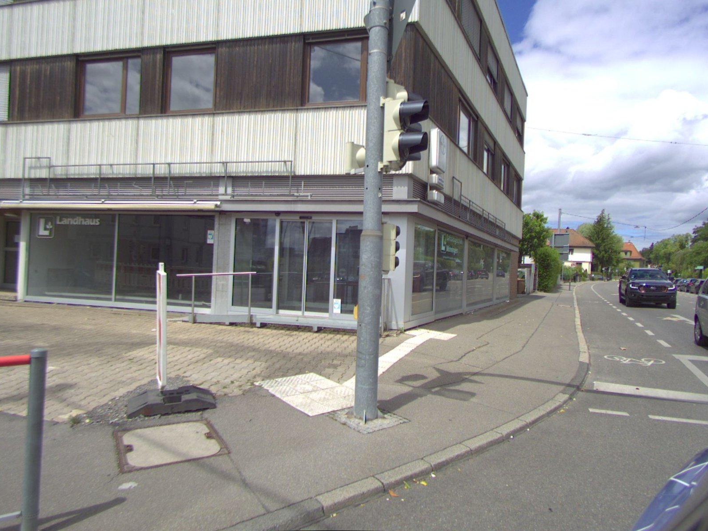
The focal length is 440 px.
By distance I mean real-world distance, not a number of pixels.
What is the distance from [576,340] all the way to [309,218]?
6104 mm

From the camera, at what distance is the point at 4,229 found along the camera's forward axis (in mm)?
12948

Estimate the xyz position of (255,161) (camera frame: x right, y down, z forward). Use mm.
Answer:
(-2163, -2203, 9573)

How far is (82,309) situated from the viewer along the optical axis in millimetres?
9788

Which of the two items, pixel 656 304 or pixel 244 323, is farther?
pixel 656 304

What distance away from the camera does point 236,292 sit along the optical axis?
9.88 metres

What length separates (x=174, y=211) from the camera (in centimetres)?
1007

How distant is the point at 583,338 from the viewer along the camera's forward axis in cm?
986

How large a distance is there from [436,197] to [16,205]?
395 inches

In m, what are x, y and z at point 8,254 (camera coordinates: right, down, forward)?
(-10.80, -0.33, 13.19)

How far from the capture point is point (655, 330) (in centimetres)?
1163

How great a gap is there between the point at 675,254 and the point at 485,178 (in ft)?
249

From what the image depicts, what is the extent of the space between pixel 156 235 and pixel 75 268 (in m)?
3.85

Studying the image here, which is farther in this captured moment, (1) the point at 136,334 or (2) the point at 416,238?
(2) the point at 416,238

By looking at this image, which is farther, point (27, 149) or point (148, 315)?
point (27, 149)

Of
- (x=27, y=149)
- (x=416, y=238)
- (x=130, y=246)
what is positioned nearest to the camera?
(x=416, y=238)

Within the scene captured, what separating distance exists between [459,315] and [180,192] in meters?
8.03

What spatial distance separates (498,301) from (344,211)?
1105cm

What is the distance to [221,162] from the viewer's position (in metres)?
9.71

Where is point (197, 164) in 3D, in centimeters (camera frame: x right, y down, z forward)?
(-359, -222, 987)

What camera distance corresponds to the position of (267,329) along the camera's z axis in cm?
824

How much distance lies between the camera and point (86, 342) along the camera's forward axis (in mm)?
6488

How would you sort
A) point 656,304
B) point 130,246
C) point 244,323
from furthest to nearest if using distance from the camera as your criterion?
1. point 656,304
2. point 130,246
3. point 244,323
